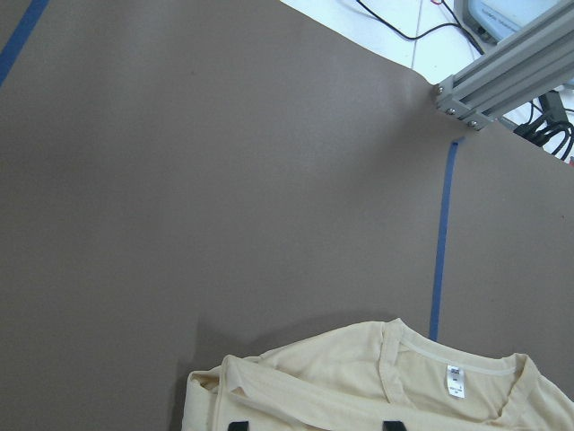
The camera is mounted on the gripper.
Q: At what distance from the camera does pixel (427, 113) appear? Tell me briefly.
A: Looking through the camera, pixel (427, 113) is about 0.451 metres away.
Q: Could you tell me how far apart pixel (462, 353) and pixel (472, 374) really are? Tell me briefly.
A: Measured in 3D, the distance from pixel (462, 353) to pixel (472, 374) is 0.021 metres.
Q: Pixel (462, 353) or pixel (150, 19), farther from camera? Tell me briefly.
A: From the camera's viewpoint, the farther of pixel (462, 353) and pixel (150, 19) is pixel (462, 353).
